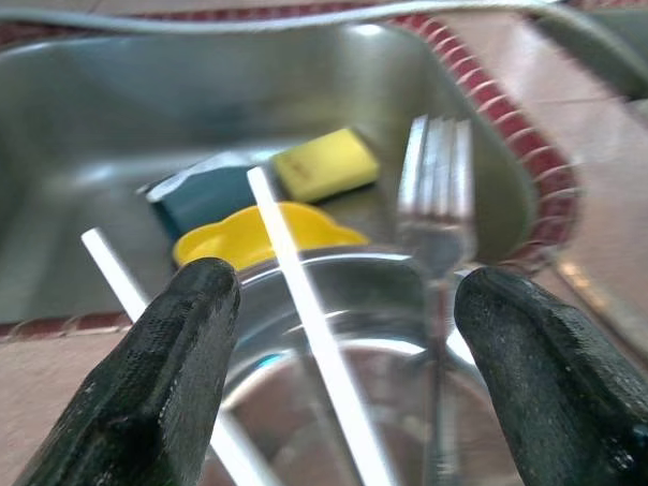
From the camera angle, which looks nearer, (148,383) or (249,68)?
(148,383)

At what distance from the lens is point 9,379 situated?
144 millimetres

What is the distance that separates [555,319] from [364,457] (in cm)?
5.9

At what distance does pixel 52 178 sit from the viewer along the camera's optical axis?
419 millimetres

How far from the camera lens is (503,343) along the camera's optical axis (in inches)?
3.32

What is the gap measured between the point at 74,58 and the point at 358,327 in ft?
1.295

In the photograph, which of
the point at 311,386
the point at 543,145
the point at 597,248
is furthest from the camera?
the point at 543,145

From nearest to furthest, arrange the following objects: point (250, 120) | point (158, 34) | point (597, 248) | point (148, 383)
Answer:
point (148, 383)
point (597, 248)
point (158, 34)
point (250, 120)

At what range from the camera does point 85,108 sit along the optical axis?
1.355 ft

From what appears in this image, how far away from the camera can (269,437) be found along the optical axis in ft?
0.392

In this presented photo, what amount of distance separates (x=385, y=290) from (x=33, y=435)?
0.386ft

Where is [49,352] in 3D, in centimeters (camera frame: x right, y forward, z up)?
(-9.7, 15.1, -3.9)

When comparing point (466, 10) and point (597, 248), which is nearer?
point (597, 248)

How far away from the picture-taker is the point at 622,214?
0.649 feet

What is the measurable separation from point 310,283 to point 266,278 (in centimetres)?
1.4

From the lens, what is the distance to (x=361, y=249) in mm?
142

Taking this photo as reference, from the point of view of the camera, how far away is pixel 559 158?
0.230 meters

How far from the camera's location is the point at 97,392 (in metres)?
0.061

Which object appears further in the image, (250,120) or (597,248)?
(250,120)

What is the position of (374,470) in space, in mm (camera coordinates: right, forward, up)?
(12, 103, -55)

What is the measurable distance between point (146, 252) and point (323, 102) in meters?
0.229

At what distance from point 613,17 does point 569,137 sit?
279mm

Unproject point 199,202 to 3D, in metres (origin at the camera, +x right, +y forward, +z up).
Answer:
(-0.101, 0.350, 0.033)
